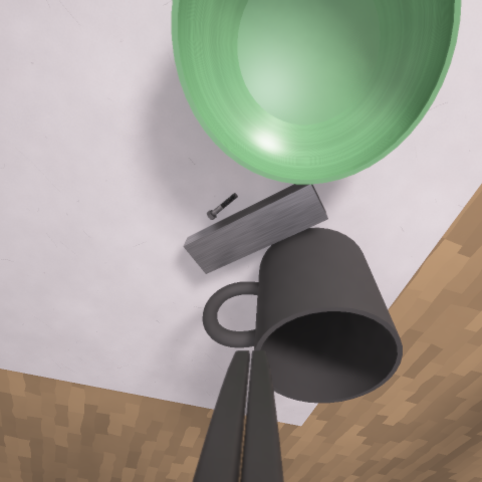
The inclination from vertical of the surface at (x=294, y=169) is 31°.
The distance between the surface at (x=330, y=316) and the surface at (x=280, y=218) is 105 millimetres.
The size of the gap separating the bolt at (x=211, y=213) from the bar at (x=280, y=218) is 4 millimetres.
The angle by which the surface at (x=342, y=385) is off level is 90°.
